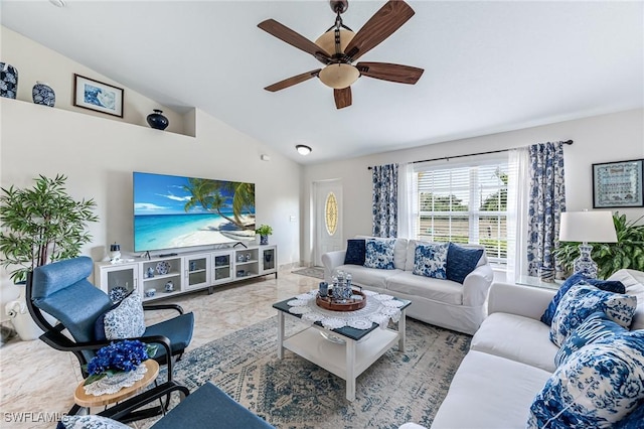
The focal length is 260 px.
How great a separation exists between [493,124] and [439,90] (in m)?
1.07

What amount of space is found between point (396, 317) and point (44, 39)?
485 centimetres

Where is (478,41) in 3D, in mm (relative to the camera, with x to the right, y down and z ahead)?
(1322, -1458, 2215)

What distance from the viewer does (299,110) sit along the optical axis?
12.2ft

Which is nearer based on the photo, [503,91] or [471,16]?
[471,16]

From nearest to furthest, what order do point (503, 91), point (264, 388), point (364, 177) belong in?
point (264, 388) < point (503, 91) < point (364, 177)

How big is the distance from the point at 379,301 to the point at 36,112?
4202 mm

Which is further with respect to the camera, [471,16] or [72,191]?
[72,191]

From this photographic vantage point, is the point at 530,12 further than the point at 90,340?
Yes

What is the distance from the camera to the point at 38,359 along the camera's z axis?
224cm

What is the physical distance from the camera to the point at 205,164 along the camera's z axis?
4328 mm

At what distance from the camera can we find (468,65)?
248 cm

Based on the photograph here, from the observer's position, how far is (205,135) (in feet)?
14.1

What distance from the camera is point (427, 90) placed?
2.88 meters

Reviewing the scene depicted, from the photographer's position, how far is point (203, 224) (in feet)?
13.3

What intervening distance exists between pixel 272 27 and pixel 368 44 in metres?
0.58

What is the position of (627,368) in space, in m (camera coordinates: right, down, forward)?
(0.84, 0.42, 0.72)

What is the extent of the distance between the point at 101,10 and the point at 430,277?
4.38 metres

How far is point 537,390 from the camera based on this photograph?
1200mm

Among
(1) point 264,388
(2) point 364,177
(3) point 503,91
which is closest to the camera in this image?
(1) point 264,388

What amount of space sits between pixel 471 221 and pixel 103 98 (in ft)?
17.8

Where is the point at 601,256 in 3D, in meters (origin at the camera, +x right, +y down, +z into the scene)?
(2.81, 0.42, 2.64)

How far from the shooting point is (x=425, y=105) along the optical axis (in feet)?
10.3
